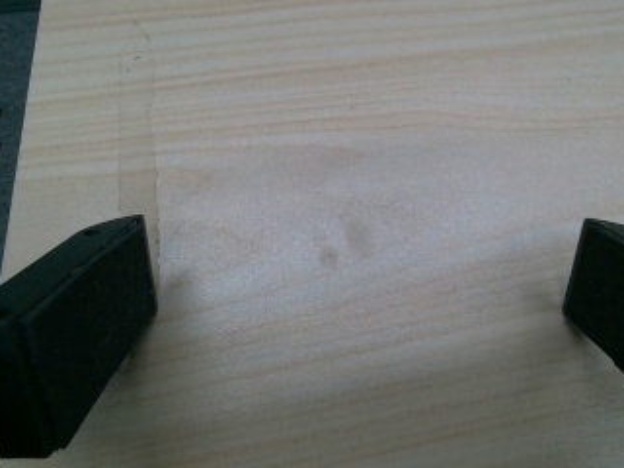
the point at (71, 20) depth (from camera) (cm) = 13.4
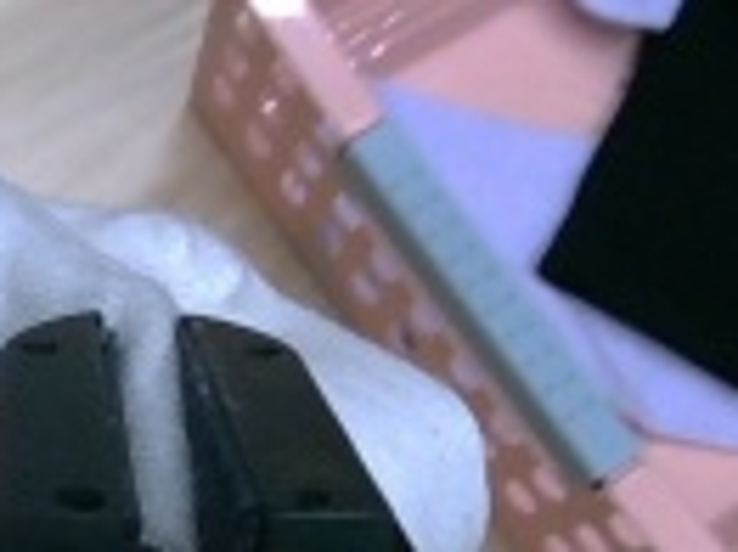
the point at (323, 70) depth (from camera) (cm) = 24.8
